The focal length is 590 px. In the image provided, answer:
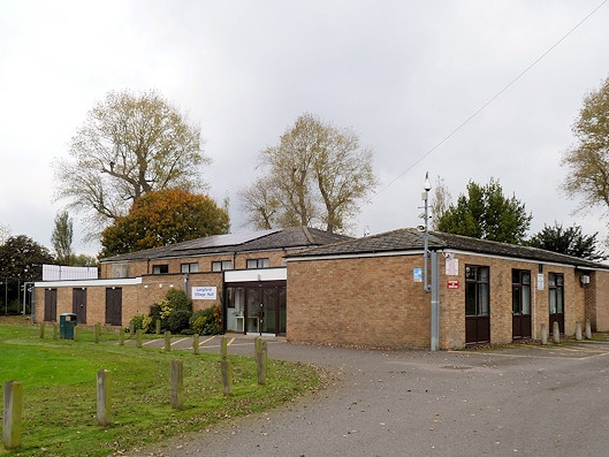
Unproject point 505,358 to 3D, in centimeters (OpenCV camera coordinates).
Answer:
(577, 373, 1724)

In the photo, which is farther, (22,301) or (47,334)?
(22,301)

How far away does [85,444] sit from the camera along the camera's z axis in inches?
293

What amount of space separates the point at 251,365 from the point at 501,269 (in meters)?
10.7

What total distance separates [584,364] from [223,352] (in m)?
9.70

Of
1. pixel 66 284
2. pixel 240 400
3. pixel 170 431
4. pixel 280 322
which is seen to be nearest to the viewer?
pixel 170 431

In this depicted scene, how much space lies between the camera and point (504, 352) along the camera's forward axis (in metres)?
18.9

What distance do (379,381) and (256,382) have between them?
2.64 m

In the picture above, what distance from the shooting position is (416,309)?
64.7ft

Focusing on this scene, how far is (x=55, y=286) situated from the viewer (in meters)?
39.0

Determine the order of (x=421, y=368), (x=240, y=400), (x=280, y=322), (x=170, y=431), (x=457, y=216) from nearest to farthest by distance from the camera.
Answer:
(x=170, y=431) < (x=240, y=400) < (x=421, y=368) < (x=280, y=322) < (x=457, y=216)

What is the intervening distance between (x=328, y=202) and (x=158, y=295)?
807 inches

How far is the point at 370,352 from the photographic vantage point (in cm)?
1882

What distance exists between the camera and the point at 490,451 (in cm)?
716

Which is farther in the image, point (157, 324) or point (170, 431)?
point (157, 324)

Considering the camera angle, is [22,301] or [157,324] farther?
[22,301]

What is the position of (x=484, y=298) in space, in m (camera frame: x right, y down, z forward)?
(6.29, 2.46, 21.06)

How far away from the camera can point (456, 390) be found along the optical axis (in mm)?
11555

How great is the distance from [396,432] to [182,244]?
34.2m

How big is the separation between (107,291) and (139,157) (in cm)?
1687

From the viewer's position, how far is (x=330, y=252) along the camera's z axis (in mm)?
21919

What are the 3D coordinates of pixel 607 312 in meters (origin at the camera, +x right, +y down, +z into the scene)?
(15.46, 4.30, 30.97)

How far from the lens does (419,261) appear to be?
1979cm
